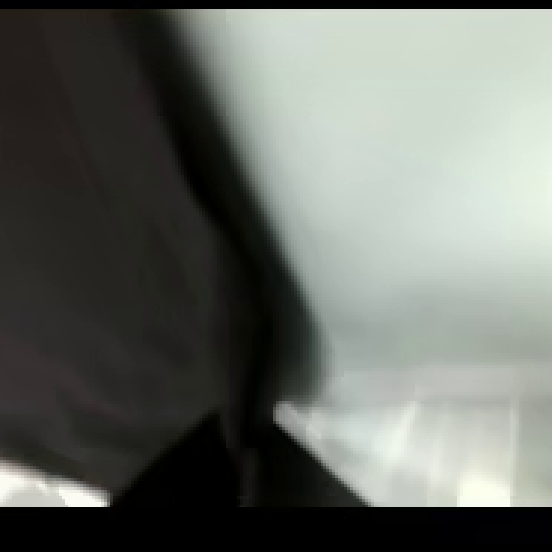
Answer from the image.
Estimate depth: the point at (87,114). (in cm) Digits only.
15.8
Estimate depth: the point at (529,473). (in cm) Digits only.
15.5
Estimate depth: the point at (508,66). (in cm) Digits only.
10.4
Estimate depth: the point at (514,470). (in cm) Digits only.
15.7
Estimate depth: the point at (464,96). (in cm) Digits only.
11.0
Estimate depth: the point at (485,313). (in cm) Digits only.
13.5
